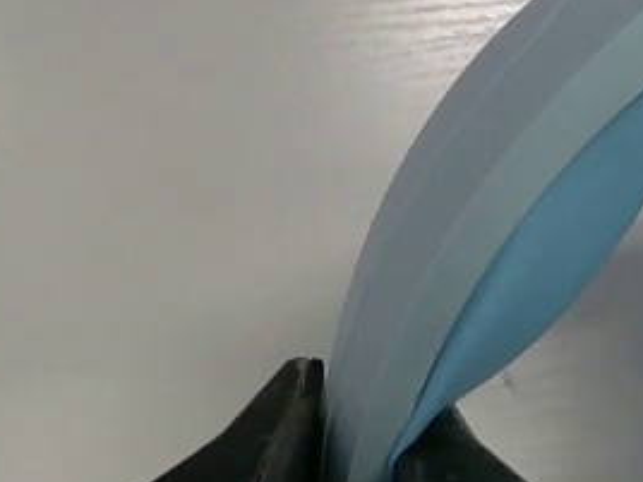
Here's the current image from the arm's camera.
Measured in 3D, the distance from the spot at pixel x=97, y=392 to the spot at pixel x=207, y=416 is 1.2 in.
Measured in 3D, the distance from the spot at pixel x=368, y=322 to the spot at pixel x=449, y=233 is 0.7 in.
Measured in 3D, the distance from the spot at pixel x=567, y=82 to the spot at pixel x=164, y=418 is 7.7 in.
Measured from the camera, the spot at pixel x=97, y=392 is 10.5 in away.
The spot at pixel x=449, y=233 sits 3.8 in from the camera.
